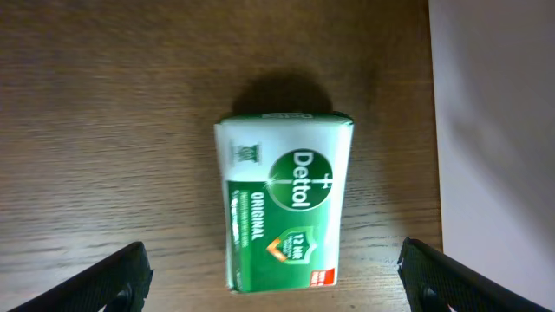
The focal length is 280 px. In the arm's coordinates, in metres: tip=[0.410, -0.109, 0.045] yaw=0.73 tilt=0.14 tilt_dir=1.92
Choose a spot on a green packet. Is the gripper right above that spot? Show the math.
Green packet: at (284, 150)
Spot straight below the gripper: (273, 215)
Error right in the image ≈ 0.005 m
Error up in the image ≈ 0.029 m
Image right, in the arm's axes = (cos(yaw), sin(yaw)) = (cos(0.73), sin(0.73)) = (0.745, 0.667)
Image up, in the arm's axes = (-sin(yaw), cos(yaw)) = (-0.667, 0.745)
Move = error right × image right + error up × image up = 0.005 × (0.745, 0.667) + 0.029 × (-0.667, 0.745) = (-0.016, 0.025) m
Goal = tip + move = (0.410, -0.109) + (-0.016, 0.025) = (0.394, -0.084) m
Length of the move = √((-0.016)² + 0.025²) = 0.030 m
Lined up (within 0.02 m)? 0.030 ≥ 0.02, so no
